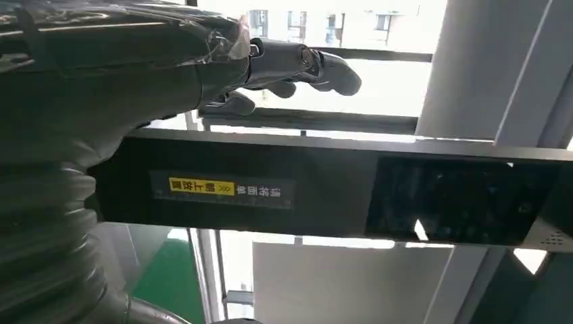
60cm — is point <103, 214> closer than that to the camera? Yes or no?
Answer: yes
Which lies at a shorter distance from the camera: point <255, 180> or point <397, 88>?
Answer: point <255, 180>
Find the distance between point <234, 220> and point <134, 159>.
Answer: 15.5cm
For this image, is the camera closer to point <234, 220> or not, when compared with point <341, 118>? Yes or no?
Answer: yes
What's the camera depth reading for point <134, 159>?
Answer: 38.1cm
